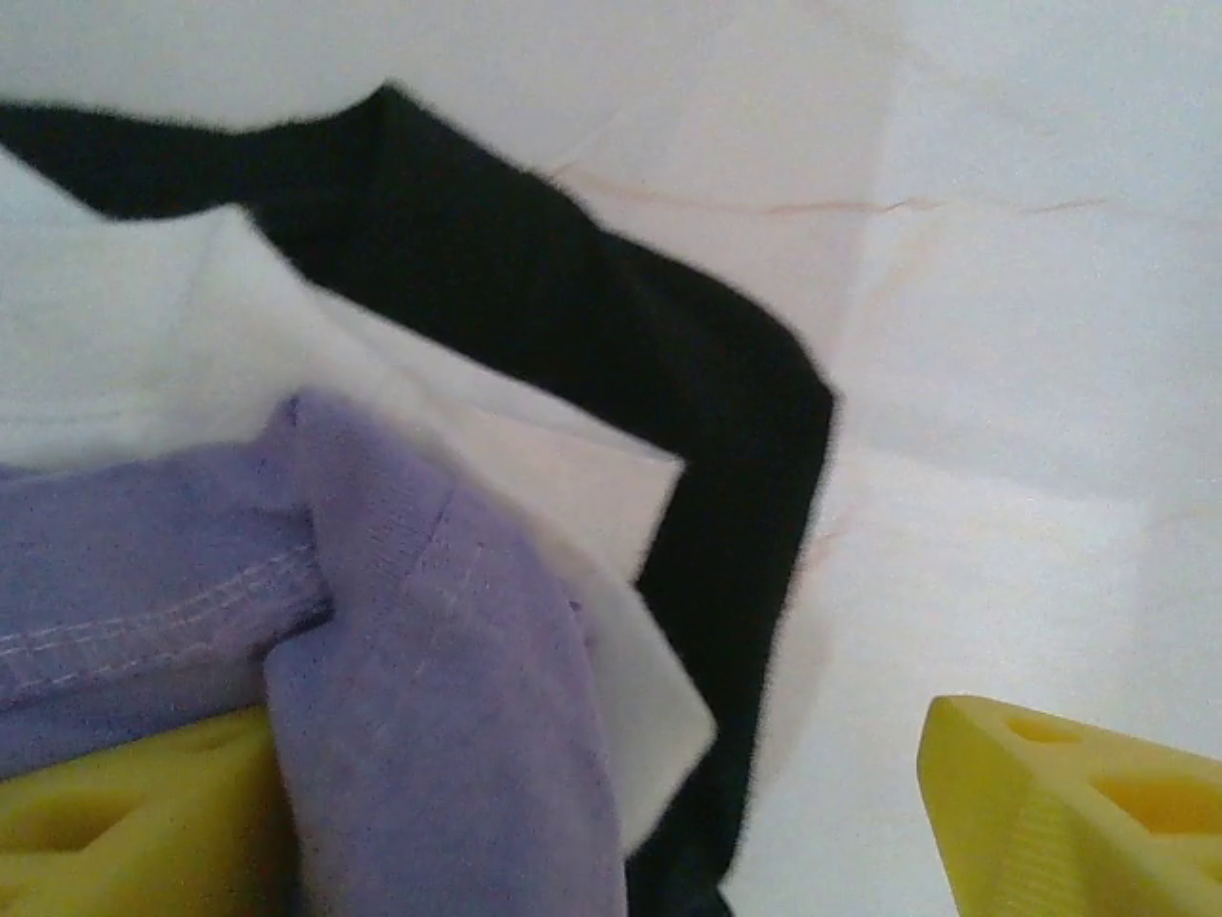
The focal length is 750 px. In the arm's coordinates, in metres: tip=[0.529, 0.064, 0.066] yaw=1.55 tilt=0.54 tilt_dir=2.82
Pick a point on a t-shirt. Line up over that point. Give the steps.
T-shirt: pixel (430, 669)
Where the gripper would land: (583, 666)
Offset right in the image ≈ -0.022 m
Offset up in the image ≈ 0.015 m
Image right, in the arm's axes = (cos(yaw), sin(yaw)) = (cos(1.55), sin(1.55)) = (0.021, 1.000)
Image up, in the arm's axes = (-sin(yaw), cos(yaw)) = (-1.000, 0.021)
Move = offset right × image right + offset up × image up = -0.022 × (0.021, 1.000) + 0.015 × (-1.000, 0.021) = (-0.015, -0.022) m
Goal = tip + move = (0.529, 0.064) + (-0.015, -0.022) = (0.514, 0.042) m
Distance to move = √((-0.015)² + (-0.022)²) = 0.027 m
Lined up to begin with (within 0.02 m)? 0.027 ≥ 0.02, so no
